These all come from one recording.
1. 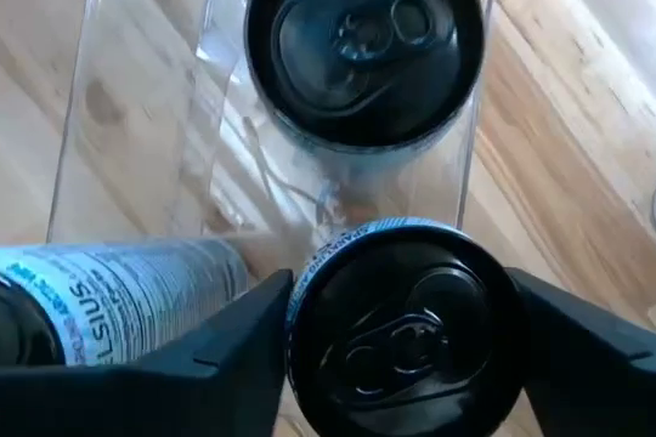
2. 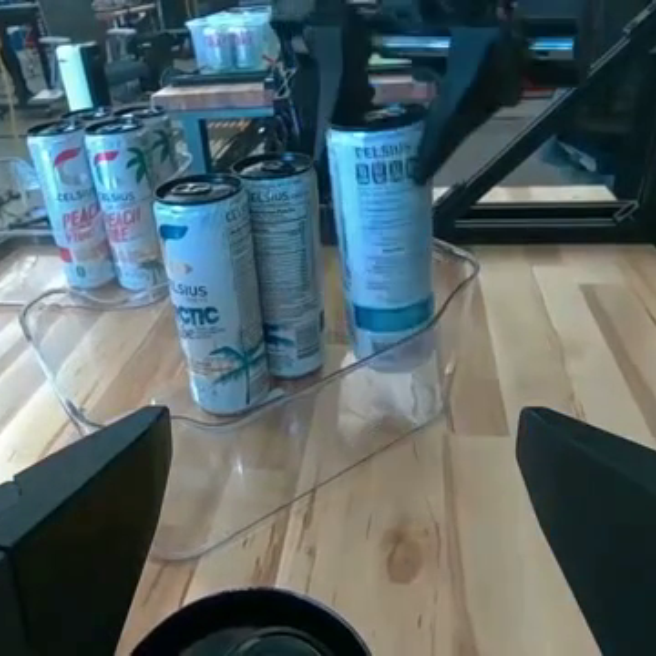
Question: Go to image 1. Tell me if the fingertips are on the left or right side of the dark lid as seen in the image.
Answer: Right

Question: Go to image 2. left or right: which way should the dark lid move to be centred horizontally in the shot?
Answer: Right

